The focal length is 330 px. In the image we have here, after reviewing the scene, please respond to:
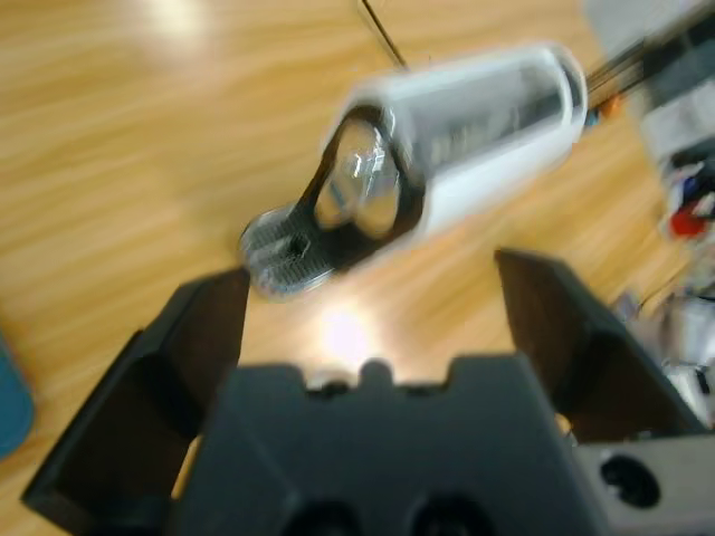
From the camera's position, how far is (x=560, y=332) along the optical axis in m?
0.08

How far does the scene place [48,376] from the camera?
0.26 meters

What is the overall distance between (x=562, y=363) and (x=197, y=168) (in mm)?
362

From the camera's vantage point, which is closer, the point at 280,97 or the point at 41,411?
the point at 41,411

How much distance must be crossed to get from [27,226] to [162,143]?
0.13 m

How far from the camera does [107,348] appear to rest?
0.28m

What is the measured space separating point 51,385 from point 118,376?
28.5cm

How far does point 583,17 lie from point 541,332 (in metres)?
1.04

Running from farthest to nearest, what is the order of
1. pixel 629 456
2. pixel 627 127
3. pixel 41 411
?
pixel 627 127, pixel 41 411, pixel 629 456

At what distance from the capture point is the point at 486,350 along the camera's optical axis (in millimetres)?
479

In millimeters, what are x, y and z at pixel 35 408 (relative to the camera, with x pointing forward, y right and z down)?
(254, -260, 94)

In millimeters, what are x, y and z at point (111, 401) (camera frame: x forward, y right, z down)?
(65, -50, 22)

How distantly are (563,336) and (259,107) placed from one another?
1.312 feet

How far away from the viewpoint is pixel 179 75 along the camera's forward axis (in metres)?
0.34

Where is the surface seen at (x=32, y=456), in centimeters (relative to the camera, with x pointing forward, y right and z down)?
(24.9, -25.9, 13.0)

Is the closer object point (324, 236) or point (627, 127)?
point (324, 236)

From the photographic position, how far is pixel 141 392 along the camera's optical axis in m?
0.07

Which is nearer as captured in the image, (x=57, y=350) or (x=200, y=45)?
(x=57, y=350)

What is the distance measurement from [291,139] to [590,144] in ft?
2.10

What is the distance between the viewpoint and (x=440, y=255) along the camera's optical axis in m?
0.46

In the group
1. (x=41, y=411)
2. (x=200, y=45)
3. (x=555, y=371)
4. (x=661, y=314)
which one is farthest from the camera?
(x=661, y=314)

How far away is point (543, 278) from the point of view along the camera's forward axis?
0.295ft

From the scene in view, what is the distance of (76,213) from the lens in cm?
28.3
